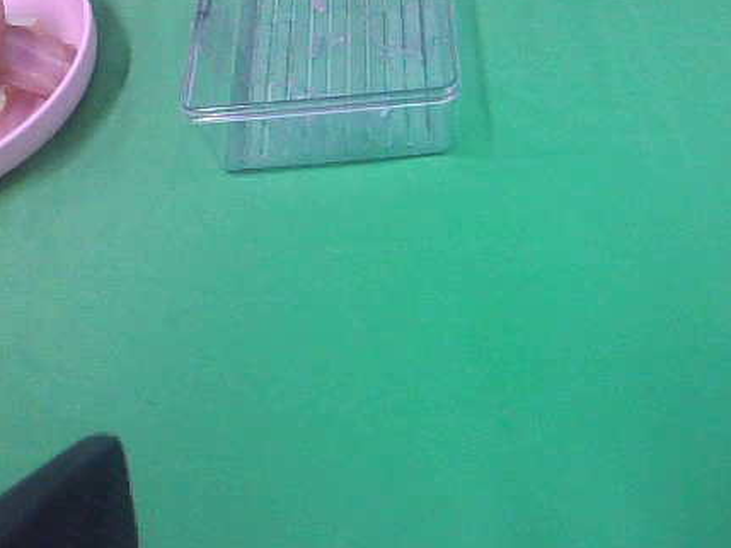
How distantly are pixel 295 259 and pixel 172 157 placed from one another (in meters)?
0.098

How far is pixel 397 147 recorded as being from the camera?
426 millimetres

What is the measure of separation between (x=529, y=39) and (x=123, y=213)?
0.237 metres

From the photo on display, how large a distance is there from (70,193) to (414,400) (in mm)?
215

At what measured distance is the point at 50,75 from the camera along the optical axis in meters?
0.487

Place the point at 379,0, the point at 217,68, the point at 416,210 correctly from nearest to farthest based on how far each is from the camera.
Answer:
the point at 416,210 < the point at 217,68 < the point at 379,0

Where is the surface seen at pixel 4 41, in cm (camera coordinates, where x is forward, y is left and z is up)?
(47.2, 19.1, 12.4)

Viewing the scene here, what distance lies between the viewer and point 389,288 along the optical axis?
1.280 ft

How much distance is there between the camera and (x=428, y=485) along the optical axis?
1.102 feet

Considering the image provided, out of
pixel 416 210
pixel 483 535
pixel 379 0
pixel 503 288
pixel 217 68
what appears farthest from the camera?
pixel 379 0

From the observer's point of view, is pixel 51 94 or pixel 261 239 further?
pixel 51 94

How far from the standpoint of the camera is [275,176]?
17.27 inches

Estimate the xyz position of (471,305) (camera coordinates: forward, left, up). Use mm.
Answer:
(379, -47, -14)

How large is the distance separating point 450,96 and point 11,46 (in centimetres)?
24.6

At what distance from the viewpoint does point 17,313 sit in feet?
1.346

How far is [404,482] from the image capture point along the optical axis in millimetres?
338

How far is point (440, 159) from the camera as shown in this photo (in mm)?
431

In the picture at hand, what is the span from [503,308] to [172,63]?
0.249 meters

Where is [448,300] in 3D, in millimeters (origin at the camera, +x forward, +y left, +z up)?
(382, -38, -12)

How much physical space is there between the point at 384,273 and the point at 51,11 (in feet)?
0.895

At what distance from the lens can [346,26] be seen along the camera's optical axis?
495 millimetres

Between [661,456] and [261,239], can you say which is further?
[261,239]
